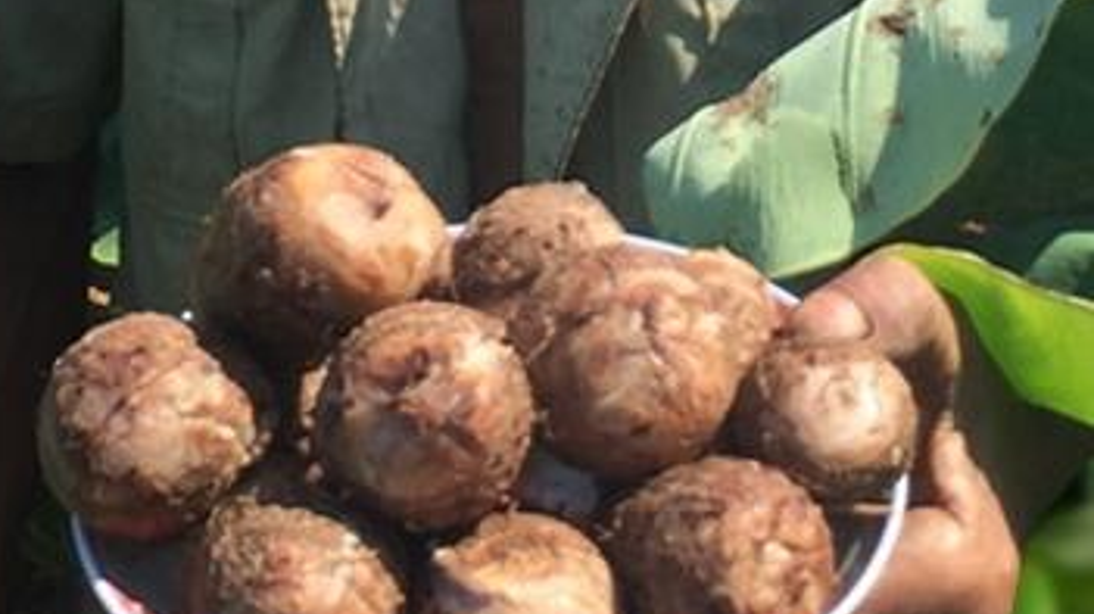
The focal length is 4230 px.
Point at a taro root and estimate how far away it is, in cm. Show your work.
Location: (316, 247)
Edge pixels: (197, 303), (428, 197)
Size in the image = √((428 − 197)² + (303 − 197)²) = 254 px
Real size ≈ 6.8 cm
Distance = focal length × real size / size in the image = 4230 × 6.8 / 254 = 113.2 cm
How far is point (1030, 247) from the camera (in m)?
1.241
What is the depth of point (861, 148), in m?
1.167
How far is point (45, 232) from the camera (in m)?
1.467
